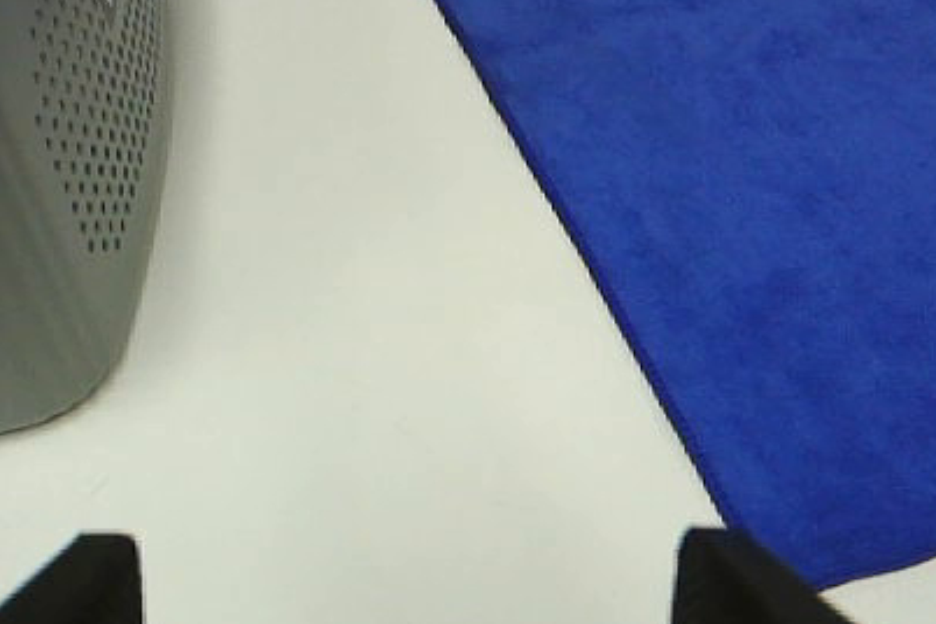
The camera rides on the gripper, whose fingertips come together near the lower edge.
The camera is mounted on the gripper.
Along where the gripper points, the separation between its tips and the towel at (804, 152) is 401 mm.
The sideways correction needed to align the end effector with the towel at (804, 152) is 184 mm to the right.
